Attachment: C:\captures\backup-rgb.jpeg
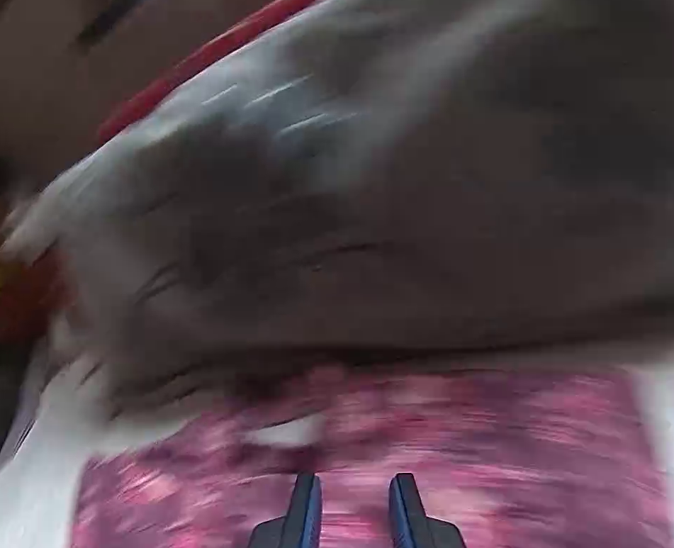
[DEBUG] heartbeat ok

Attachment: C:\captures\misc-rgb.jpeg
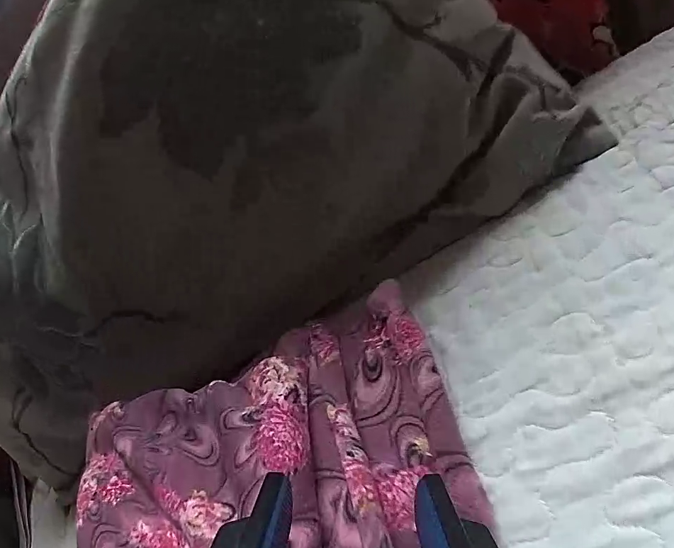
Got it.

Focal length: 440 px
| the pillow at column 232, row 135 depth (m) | 0.192 |
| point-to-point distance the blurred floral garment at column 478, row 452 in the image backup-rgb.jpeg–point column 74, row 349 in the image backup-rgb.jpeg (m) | 0.660 |
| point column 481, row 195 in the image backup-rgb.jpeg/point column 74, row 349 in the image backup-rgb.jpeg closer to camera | point column 481, row 195 in the image backup-rgb.jpeg |
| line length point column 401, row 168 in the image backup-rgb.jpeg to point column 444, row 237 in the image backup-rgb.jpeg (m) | 0.040 |
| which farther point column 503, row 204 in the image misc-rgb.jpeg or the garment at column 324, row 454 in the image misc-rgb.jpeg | point column 503, row 204 in the image misc-rgb.jpeg |
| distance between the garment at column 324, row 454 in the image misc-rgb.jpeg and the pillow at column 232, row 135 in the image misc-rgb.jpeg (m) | 0.146 |
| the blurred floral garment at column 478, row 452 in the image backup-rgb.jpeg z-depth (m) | 0.211 |
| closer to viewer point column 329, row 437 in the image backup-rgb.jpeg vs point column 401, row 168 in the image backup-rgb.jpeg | point column 401, row 168 in the image backup-rgb.jpeg |
